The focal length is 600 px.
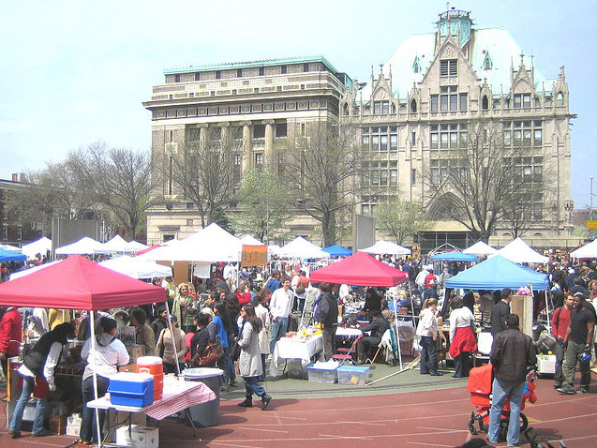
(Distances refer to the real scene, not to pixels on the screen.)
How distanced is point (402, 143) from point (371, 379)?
54.4 meters

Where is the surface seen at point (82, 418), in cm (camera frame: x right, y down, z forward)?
(-290, 262, 807)

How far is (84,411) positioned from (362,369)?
20.3 feet

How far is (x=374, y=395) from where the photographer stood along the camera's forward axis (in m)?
11.7

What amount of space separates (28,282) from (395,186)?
50.5 metres

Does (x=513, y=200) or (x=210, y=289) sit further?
(x=513, y=200)

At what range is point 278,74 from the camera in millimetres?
75560

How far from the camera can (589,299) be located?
1679cm

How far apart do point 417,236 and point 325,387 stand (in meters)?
51.4

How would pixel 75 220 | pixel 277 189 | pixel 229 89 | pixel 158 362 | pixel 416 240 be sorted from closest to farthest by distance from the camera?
pixel 158 362 < pixel 75 220 < pixel 277 189 < pixel 416 240 < pixel 229 89

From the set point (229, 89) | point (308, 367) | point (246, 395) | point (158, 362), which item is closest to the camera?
point (158, 362)

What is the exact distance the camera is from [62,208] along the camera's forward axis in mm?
63261

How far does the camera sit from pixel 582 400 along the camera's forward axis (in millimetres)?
11215

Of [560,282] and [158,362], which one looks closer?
[158,362]

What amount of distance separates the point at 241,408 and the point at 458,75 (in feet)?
195

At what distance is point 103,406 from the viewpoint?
7.54 m

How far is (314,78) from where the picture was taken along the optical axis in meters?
73.0

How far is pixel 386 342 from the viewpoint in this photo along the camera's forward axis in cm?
1464

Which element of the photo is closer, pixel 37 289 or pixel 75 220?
pixel 37 289

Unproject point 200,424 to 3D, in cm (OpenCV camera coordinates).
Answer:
(-152, 309, 926)

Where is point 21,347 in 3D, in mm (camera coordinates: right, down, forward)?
(-5230, 2323, 11293)

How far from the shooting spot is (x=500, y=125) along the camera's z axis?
52.8 meters

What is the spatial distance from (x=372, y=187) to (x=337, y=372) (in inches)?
1563
